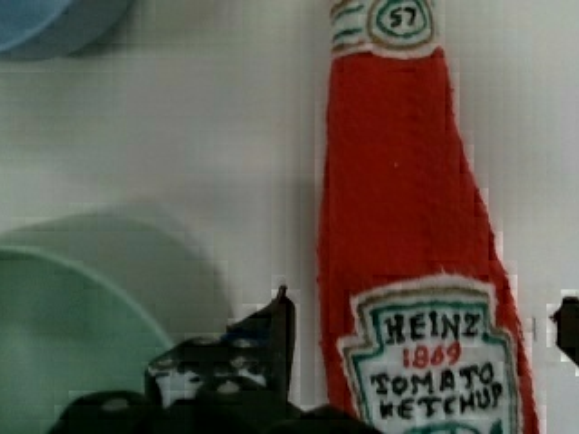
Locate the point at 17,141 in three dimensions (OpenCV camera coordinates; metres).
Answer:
(-0.111, -0.031, 0.234)

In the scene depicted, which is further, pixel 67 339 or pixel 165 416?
pixel 67 339

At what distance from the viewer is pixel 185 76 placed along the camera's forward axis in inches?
8.92

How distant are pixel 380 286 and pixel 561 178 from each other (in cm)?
9.8

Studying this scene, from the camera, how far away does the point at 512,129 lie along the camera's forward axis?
0.712 feet

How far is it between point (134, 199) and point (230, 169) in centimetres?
4.1

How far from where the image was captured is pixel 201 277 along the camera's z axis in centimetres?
22.7

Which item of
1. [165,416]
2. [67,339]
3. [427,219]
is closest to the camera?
[165,416]

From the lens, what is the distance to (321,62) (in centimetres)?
22.7

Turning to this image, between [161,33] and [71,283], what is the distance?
110 mm

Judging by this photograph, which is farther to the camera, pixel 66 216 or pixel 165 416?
pixel 66 216

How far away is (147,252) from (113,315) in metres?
0.038

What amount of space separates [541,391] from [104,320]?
180 millimetres

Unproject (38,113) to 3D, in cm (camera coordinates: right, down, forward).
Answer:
(-10.2, -4.2, 23.2)

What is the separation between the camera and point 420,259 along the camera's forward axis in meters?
0.170

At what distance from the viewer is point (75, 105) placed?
231 mm

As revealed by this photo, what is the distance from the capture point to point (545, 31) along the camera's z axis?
21.9 cm

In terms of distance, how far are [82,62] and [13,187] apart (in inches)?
2.31

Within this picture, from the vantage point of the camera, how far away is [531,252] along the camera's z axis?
0.213 meters

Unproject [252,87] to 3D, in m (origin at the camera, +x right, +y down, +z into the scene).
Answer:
(-0.015, -0.052, 0.226)

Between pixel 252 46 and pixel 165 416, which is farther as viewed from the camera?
pixel 252 46

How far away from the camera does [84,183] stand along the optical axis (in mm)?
233

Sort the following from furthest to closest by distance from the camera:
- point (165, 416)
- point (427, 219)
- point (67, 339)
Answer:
point (67, 339)
point (427, 219)
point (165, 416)
